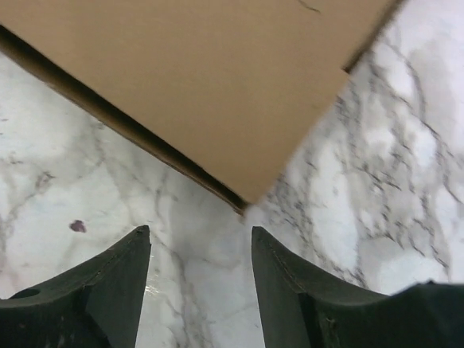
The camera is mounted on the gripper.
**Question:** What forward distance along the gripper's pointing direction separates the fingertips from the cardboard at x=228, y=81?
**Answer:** I'd say 2.5 centimetres.

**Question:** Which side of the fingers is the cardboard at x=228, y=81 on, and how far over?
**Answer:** Maybe 1.2 centimetres to the right.

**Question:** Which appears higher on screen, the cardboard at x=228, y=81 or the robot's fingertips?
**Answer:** In the photo, the cardboard at x=228, y=81 appears higher than the robot's fingertips.

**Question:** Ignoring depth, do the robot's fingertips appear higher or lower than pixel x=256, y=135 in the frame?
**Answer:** The robot's fingertips are lower in the frame.

